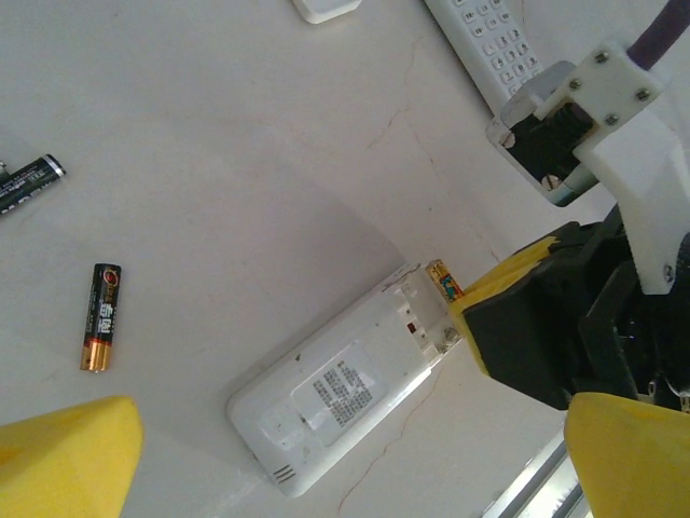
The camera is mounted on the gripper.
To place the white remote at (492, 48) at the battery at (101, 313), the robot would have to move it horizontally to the left in the image.
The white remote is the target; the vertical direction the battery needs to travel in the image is up.
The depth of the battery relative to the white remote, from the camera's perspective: closer.
